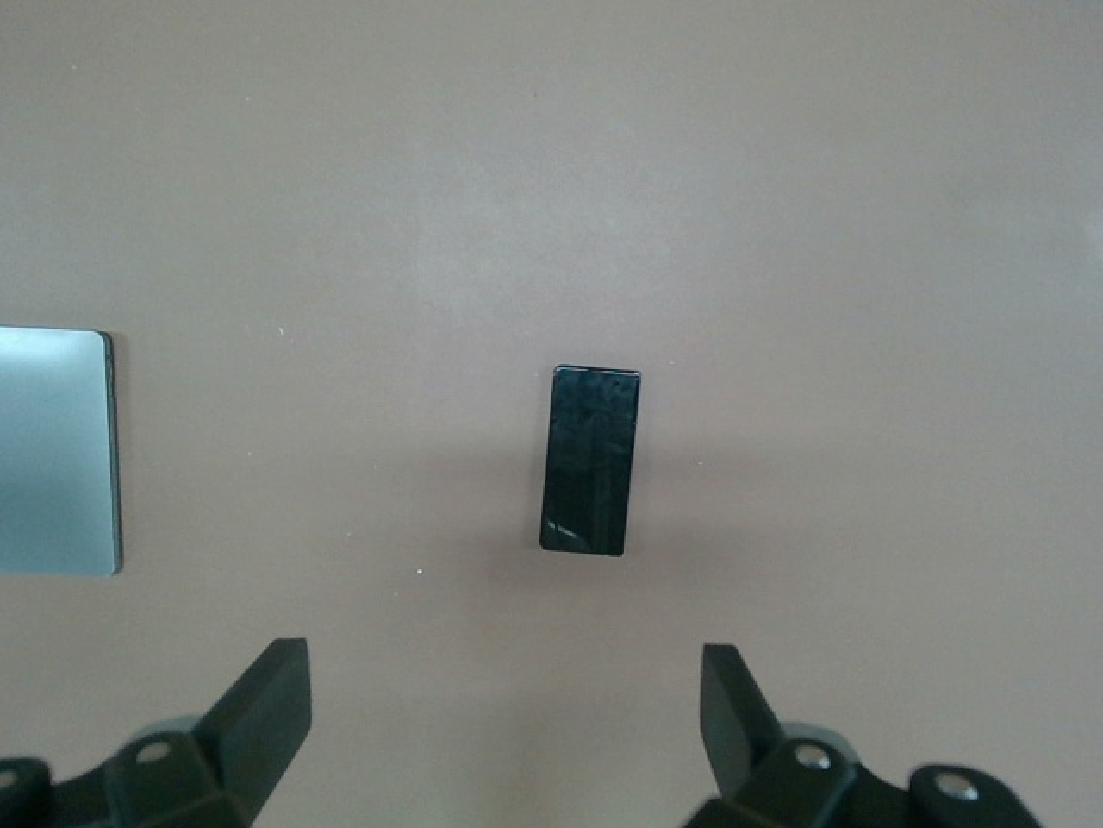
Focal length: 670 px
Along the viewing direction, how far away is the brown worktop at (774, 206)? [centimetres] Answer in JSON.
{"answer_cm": 53.7}

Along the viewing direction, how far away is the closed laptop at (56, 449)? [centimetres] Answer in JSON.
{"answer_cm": 56.0}

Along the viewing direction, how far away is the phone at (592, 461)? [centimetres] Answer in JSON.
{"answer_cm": 56.0}

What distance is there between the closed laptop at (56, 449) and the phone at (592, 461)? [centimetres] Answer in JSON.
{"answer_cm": 45.4}

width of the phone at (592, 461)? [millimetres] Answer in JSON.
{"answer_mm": 71}

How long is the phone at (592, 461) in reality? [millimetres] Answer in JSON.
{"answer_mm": 158}

